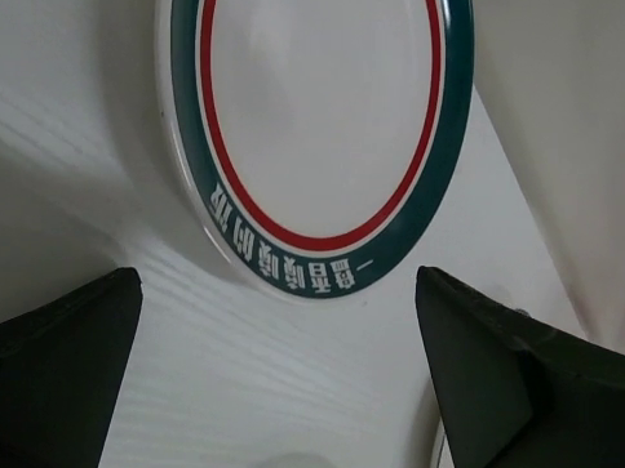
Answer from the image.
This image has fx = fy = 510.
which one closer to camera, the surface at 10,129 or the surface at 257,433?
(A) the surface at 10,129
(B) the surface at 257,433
A
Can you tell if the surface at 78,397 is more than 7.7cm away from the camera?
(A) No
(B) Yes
B
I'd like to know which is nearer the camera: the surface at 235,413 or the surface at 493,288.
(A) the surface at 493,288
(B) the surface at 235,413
B
